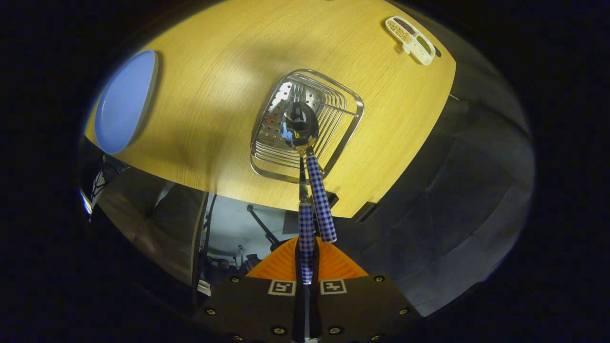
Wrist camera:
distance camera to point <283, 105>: 19.4 centimeters.
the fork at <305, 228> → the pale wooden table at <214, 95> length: 21.6 centimeters.
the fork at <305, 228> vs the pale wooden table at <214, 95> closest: The fork.
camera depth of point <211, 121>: 17.5 centimeters.
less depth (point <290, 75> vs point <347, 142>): Point <290, 75>.
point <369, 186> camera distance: 36.9 centimeters.
